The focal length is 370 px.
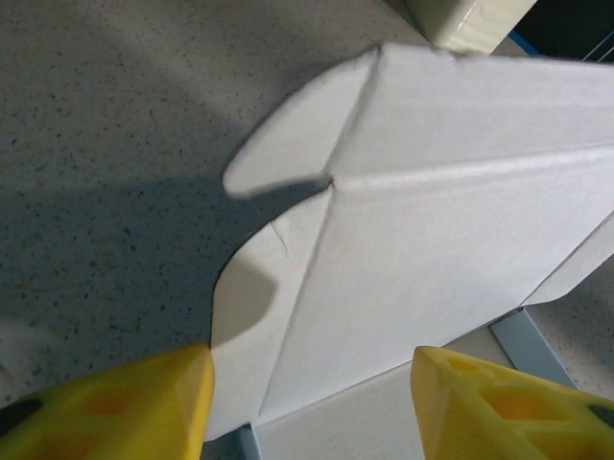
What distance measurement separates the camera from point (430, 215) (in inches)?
4.21

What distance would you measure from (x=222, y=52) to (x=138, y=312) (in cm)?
25.1

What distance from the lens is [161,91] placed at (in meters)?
0.29

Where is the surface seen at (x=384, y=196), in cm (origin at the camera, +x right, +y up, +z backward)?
(1.9, 0.8, -9.0)

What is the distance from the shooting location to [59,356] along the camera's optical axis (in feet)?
0.58

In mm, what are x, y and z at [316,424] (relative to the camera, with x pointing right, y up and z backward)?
(5, -105, -200)

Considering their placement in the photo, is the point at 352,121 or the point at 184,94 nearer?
the point at 352,121

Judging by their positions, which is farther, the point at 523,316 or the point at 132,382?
the point at 523,316

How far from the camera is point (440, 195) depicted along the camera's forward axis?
102 mm

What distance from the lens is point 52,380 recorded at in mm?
172

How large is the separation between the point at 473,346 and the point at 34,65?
370 millimetres

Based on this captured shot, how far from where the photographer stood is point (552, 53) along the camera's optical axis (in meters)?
0.65

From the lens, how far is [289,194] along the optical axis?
0.913 feet

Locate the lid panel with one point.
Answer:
(451, 231)

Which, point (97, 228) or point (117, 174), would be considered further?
point (117, 174)

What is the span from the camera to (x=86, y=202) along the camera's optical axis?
0.729 feet

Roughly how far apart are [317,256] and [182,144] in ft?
0.69
